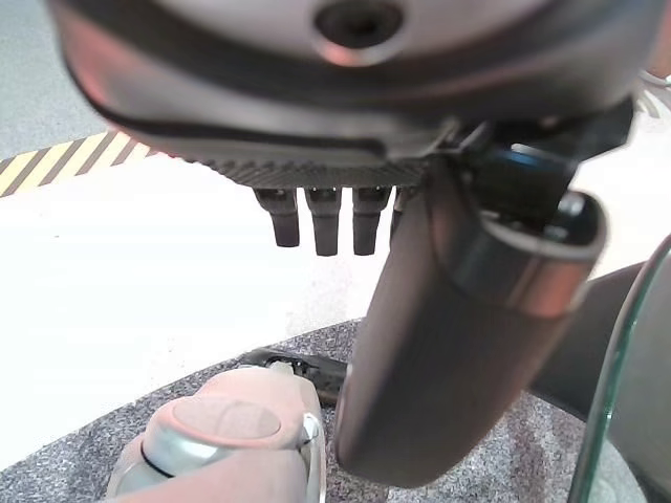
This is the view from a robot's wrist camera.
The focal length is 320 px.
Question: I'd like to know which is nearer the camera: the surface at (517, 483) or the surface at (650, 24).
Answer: Closer: the surface at (650, 24)

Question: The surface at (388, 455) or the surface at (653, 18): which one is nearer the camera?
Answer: Going with the surface at (653, 18).

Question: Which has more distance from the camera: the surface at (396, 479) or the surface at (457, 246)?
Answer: The surface at (396, 479) is farther.

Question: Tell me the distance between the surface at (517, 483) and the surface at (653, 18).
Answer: Just about 58.8 centimeters.

